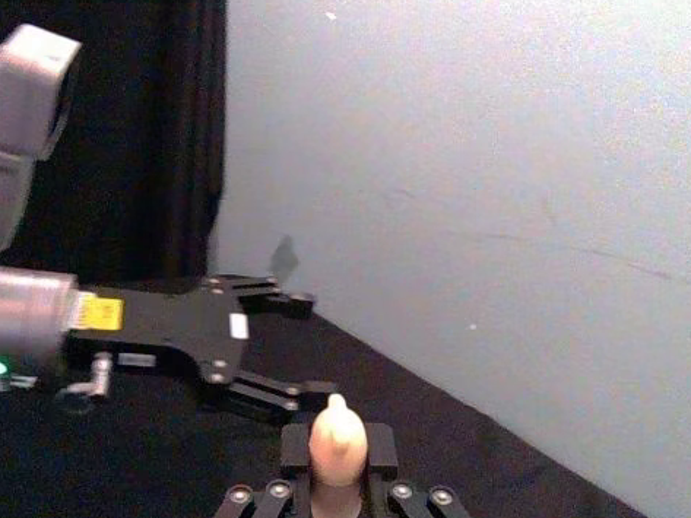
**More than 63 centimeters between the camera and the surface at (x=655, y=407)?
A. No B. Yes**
A

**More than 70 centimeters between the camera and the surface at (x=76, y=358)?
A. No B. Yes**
A

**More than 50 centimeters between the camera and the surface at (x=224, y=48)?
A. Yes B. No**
A

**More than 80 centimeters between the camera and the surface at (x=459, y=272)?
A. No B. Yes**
A

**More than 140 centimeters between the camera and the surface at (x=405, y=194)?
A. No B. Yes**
A

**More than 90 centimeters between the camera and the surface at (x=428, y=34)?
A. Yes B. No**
B

